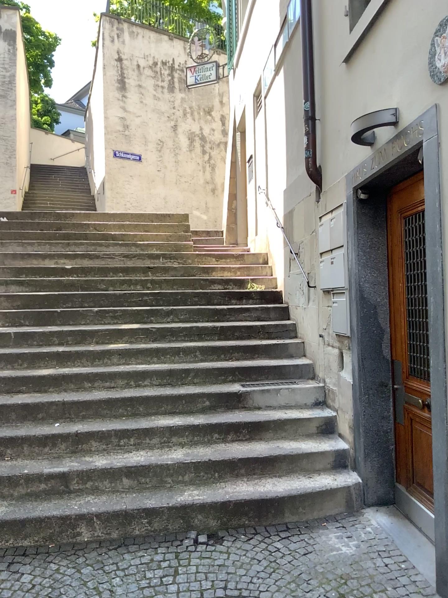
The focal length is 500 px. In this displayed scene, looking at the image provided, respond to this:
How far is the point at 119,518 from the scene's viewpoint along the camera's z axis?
3035 millimetres

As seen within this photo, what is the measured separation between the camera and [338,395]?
3.83 metres

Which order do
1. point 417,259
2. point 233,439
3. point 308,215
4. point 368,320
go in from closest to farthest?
point 417,259
point 368,320
point 233,439
point 308,215

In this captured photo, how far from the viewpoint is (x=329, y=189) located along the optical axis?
389 cm

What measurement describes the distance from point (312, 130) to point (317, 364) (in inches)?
78.4

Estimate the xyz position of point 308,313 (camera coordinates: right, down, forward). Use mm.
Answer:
(780, 148, 4672)

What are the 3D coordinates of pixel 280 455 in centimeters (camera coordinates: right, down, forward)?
(39, 112, 353)

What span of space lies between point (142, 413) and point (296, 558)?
5.30 ft

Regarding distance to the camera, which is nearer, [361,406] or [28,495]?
[28,495]

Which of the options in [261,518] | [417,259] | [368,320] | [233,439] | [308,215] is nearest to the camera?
[417,259]

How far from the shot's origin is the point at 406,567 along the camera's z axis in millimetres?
2613

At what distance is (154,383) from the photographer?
420 centimetres

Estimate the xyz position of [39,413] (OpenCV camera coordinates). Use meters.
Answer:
(-1.40, 0.88, 3.76)

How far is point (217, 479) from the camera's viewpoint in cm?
333

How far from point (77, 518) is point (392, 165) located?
2790 mm

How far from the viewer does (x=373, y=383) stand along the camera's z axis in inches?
133

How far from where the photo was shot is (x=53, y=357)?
14.3 ft

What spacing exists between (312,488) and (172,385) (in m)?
1.47

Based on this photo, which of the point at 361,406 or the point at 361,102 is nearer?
the point at 361,102

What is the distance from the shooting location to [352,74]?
334cm

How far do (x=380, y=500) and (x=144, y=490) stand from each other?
5.25 ft

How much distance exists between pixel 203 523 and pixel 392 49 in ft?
9.73
